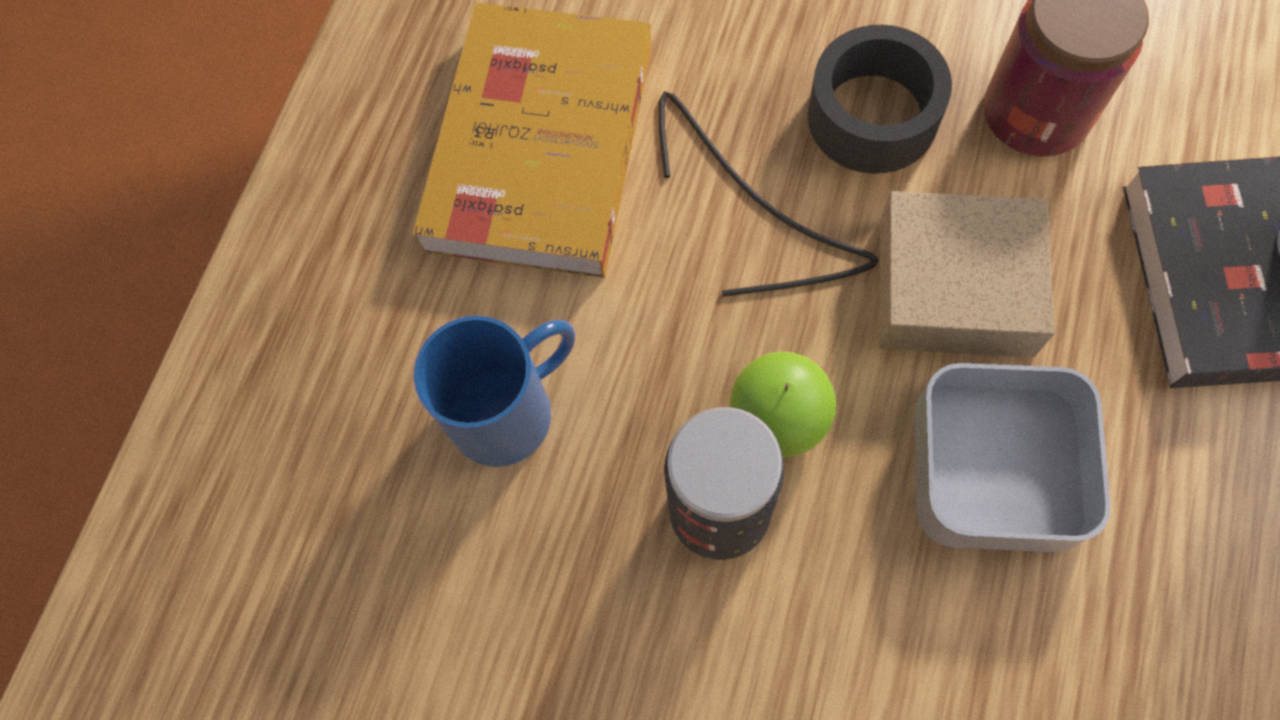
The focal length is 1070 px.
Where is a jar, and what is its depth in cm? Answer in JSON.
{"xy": [722, 482], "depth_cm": 61.2}
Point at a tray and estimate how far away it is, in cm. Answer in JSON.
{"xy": [1010, 458], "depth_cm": 74.6}
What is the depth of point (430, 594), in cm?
73.7
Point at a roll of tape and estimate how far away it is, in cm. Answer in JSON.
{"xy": [894, 64], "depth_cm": 83.9}
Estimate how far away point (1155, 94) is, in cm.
84.1
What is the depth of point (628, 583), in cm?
73.3
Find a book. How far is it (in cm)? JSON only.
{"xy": [536, 140], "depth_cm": 81.8}
